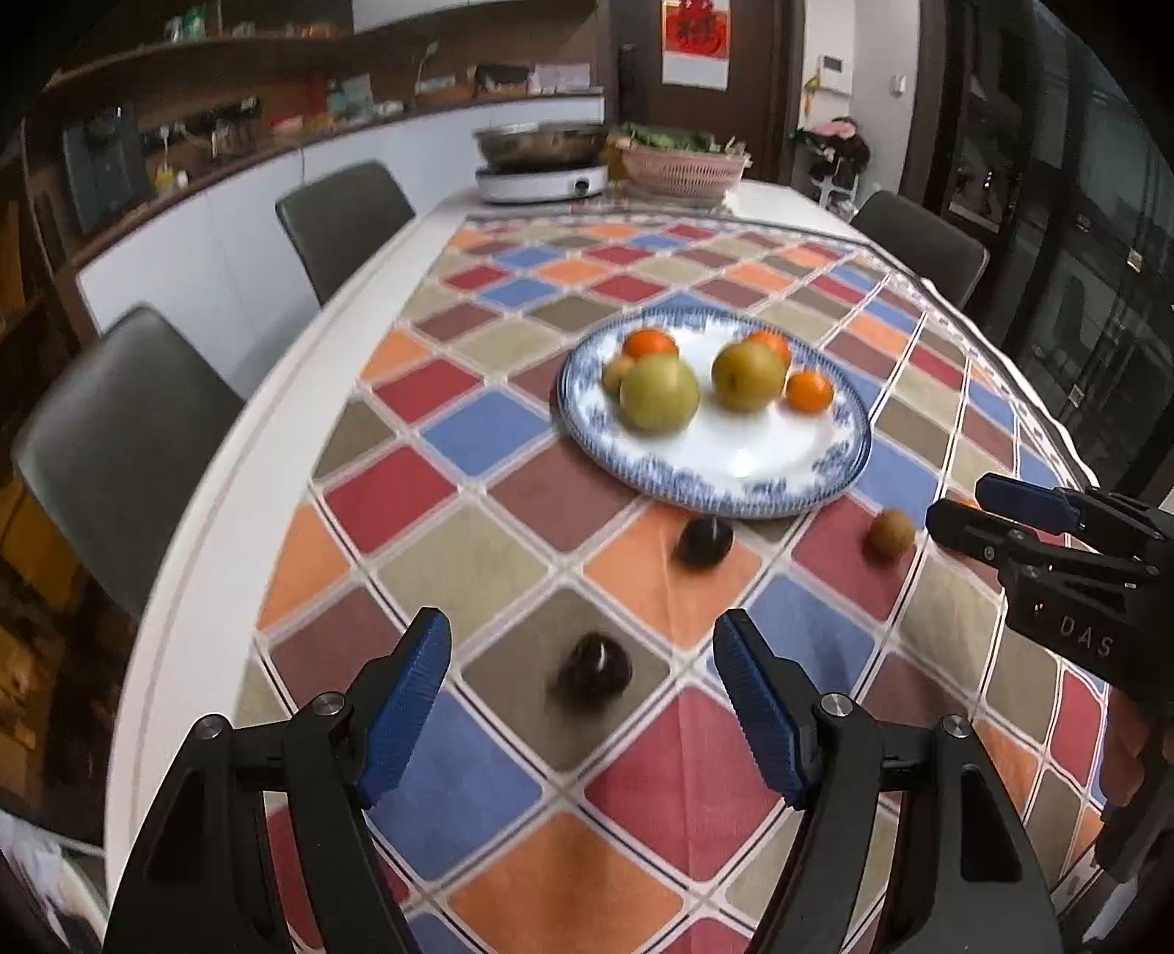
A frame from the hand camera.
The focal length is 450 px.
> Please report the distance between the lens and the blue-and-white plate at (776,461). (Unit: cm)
25.7 centimetres
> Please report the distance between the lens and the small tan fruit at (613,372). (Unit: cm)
28.7 centimetres
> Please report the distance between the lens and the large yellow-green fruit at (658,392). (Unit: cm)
24.9 centimetres
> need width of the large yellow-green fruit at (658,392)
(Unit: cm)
4.8 centimetres
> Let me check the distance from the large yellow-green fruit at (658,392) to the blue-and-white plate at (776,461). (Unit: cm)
8.5 centimetres
